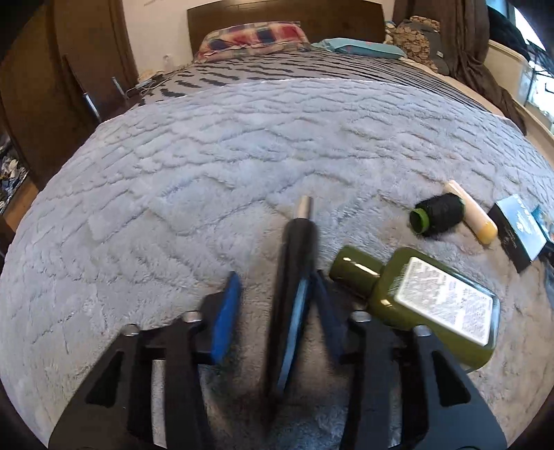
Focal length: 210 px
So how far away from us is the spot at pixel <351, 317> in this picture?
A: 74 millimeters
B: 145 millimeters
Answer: A
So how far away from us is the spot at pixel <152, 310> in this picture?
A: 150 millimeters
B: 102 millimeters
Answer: B
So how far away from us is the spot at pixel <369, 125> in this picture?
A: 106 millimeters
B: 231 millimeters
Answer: B
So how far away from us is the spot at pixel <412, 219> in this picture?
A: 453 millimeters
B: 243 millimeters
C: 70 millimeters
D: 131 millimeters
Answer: D
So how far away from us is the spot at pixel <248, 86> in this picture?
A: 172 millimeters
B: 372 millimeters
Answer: B
